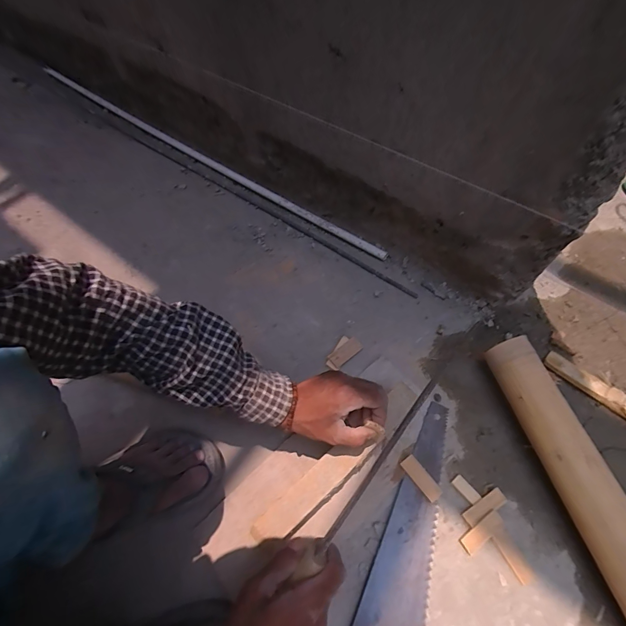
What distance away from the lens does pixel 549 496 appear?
47.8cm

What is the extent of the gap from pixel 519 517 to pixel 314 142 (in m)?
0.64

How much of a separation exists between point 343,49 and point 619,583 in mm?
713

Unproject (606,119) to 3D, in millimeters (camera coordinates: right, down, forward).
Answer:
(272, -179, 316)

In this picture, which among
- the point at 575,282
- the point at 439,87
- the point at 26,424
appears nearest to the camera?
the point at 26,424

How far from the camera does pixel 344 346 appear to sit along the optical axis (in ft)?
1.93

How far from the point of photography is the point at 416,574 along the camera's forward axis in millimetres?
438

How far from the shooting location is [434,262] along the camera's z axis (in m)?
0.62

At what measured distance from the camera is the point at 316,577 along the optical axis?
0.33 m

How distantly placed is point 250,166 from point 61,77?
0.70 meters

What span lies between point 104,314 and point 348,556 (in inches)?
16.95

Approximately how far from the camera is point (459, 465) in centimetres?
50.4

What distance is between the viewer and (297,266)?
26.96 inches

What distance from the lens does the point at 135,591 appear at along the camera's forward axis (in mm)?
456

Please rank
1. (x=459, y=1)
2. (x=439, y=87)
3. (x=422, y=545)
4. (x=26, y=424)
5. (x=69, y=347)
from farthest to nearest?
(x=422, y=545) > (x=439, y=87) > (x=459, y=1) > (x=69, y=347) > (x=26, y=424)

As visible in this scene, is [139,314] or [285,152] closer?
[139,314]

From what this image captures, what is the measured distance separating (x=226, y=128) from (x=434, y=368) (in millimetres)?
630

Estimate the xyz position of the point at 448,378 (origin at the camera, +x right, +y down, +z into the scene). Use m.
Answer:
(0.224, 0.108, 0.563)

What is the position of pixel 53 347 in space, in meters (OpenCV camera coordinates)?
(-0.197, 0.027, 0.260)

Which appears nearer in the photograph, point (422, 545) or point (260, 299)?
point (422, 545)

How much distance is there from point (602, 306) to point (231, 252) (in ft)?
2.31

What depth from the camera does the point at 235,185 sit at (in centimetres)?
78.1

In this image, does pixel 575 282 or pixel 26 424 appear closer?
pixel 26 424
